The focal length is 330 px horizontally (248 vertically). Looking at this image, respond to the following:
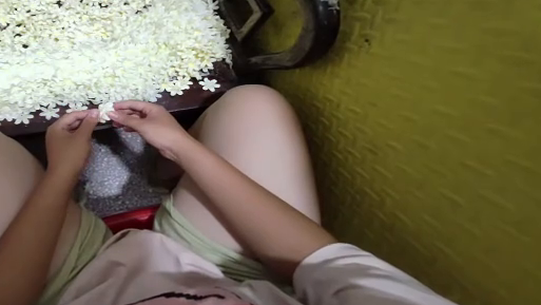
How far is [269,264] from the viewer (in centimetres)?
40.3

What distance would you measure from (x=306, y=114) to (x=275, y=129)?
11.2 centimetres

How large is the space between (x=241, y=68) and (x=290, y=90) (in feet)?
0.333

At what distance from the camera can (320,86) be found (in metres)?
0.508

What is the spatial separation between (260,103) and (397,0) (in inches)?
7.99

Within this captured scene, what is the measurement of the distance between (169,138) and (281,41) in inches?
11.82

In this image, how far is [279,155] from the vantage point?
470 millimetres

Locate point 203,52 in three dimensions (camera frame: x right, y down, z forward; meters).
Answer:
(-0.097, -0.222, 0.563)

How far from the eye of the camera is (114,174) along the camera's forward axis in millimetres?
808

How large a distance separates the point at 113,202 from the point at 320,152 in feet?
1.700

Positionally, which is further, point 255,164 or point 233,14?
point 233,14

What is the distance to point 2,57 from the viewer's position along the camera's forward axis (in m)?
0.383

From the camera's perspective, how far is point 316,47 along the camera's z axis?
0.421m

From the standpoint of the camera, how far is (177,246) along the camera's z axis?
1.327 feet

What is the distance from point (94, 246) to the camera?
0.401m

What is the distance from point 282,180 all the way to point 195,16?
36.3 centimetres

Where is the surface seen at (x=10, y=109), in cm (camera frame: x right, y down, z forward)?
(-38.4, -6.9, 42.2)

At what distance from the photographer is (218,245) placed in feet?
1.433

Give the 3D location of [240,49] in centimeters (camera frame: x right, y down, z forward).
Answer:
(-3.6, -23.2, 59.0)
